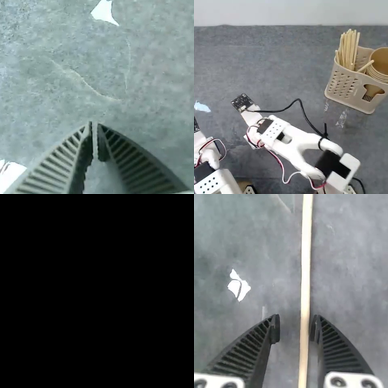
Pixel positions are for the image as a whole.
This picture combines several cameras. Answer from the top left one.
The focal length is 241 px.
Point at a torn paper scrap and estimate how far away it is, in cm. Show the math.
Pixel: (103, 11)
Endpoints: (104, 21), (110, 0)
Size in the image = √((110 - 104)² + (21 - 0)²) = 22 px
Real size ≈ 1.5 cm
Depth = focal length × real size / size in the image = 241 × 1.5 / 22 = 16.4 cm
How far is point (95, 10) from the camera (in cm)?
16.3
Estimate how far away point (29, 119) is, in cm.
14.8
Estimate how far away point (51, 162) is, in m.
0.10
